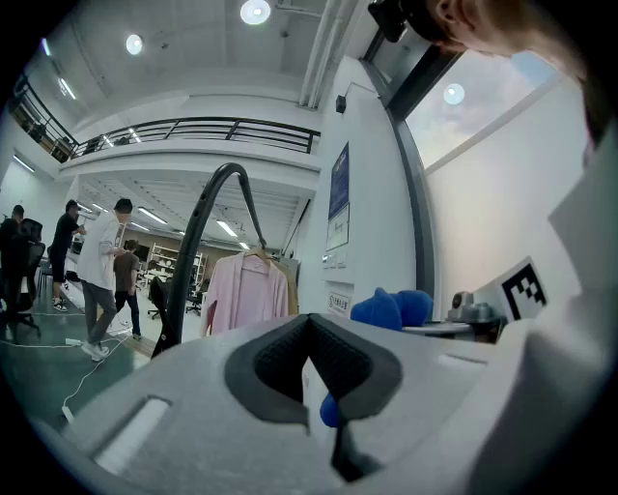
The pole seen at 188,258 from the cloth seen at 392,307, distance in inches? -> 9.2 inches
The spot at 348,220 from the spot at 420,284, distance in inches? -> 16.7 inches
The spot at 425,250 from the spot at 187,145, distance in inches? -> 102.1 inches
The spot at 330,323 from the spot at 398,337, distance in inches? -> 1.7 inches
Give the depth of the spot at 425,250 relative to the camera. Measure in inches. -> 20.1 inches
Tell me the distance from the viewpoint to the spot at 187,145. Measure in inches. -> 52.8 inches
How far back from the lens is the cloth seen at 392,307 in inches? -> 4.0 inches
What's the depth to the pole seen at 188,258 in inches? -> 6.3 inches
